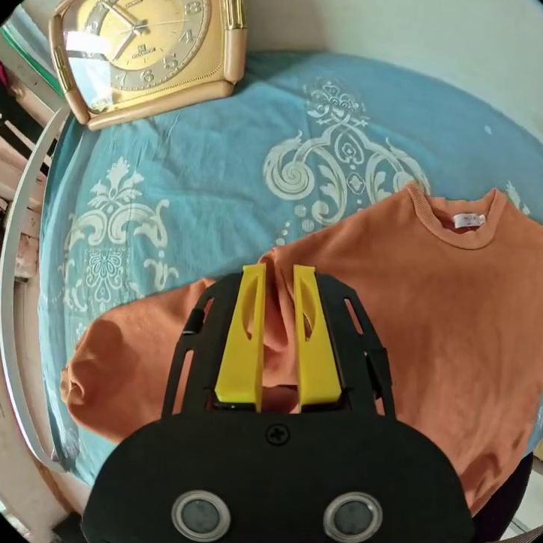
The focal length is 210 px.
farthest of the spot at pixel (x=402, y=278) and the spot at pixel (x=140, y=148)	The spot at pixel (x=140, y=148)
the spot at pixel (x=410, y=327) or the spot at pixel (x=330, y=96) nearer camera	The spot at pixel (x=410, y=327)
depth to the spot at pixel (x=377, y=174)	0.247 meters
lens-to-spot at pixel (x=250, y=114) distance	0.272 meters
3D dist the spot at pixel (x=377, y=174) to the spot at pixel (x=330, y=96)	0.163 meters
